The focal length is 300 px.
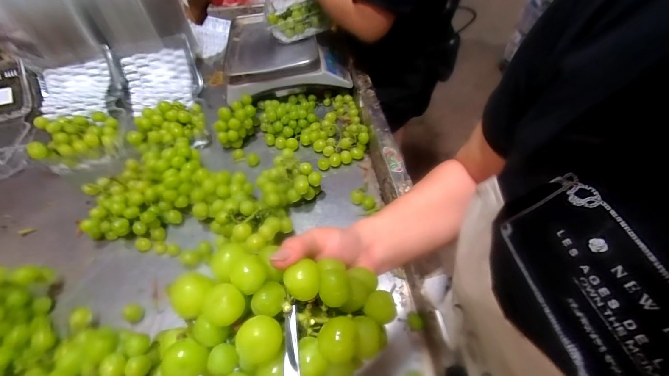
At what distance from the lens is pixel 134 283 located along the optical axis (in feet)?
1.66

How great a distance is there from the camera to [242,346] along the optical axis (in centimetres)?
17.2

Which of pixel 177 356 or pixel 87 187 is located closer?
pixel 177 356

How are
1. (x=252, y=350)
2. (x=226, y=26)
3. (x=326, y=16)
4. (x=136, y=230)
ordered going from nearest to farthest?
(x=252, y=350) < (x=136, y=230) < (x=326, y=16) < (x=226, y=26)

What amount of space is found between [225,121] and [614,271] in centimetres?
67.3

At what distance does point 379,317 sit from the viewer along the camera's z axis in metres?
0.21

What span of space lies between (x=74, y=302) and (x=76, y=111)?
448mm

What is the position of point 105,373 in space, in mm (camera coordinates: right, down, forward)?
(-259, 210, 338)

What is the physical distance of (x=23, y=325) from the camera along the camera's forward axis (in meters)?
0.44

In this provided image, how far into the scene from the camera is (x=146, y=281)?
50.6 centimetres

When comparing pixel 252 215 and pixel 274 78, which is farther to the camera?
pixel 274 78

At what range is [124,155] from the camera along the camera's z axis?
74.2 centimetres

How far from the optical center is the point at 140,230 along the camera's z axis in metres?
0.55

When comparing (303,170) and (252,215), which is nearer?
(252,215)

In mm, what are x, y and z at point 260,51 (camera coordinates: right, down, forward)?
(-193, -359, 786)

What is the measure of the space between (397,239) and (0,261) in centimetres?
74.5

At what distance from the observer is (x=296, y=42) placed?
0.80 meters

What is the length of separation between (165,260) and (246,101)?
15.36 inches

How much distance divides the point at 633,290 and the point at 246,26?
3.199 feet

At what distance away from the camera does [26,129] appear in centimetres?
70.3

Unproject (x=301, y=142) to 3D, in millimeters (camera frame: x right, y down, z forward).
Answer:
(-77, -107, 704)

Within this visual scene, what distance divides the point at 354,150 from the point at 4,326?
0.63 meters

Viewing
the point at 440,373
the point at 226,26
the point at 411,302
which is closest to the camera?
the point at 440,373
